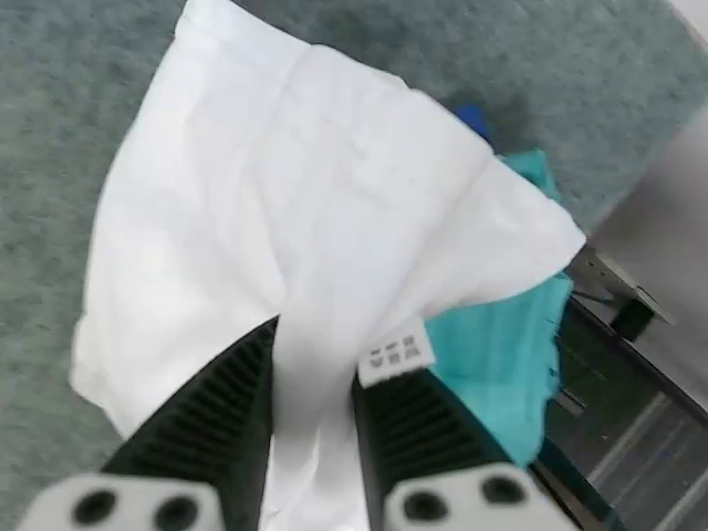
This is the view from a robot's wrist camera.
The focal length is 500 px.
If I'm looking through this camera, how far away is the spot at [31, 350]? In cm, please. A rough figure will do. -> 24
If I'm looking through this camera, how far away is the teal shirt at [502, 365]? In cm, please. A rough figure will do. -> 24
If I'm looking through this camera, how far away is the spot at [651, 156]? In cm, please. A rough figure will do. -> 26
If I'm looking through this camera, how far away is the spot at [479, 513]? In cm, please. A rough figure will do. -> 7
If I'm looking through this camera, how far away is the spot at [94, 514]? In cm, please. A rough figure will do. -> 7
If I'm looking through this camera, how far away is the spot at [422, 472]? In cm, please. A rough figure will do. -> 8
